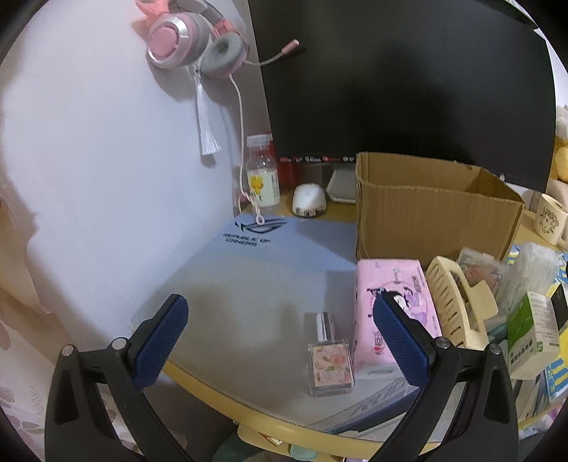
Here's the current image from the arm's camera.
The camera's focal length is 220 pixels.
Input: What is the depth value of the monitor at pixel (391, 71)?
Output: 23 centimeters.
